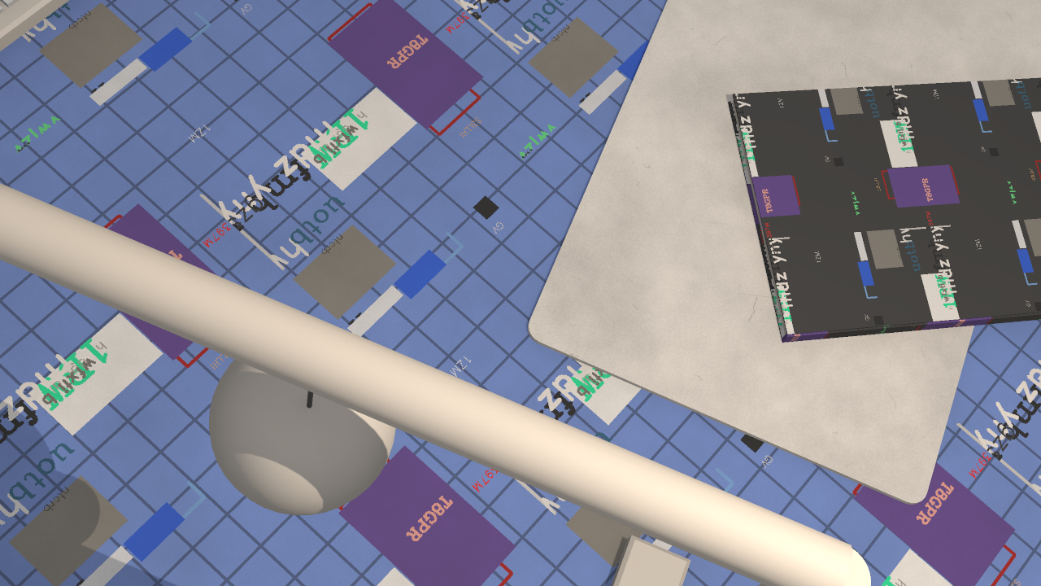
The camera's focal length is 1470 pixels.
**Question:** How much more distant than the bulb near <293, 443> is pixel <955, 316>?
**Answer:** My estimate is 330 mm.

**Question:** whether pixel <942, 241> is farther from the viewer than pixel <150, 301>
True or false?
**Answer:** true

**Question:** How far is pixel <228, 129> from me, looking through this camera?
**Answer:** Maybe 744 mm.

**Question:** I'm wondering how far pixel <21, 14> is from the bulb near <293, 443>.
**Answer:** They're about 401 mm apart.

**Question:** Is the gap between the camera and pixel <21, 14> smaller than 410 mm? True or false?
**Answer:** false

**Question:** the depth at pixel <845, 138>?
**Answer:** Maybe 787 mm.

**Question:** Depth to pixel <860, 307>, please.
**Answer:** The camera is 750 mm from pixel <860, 307>.

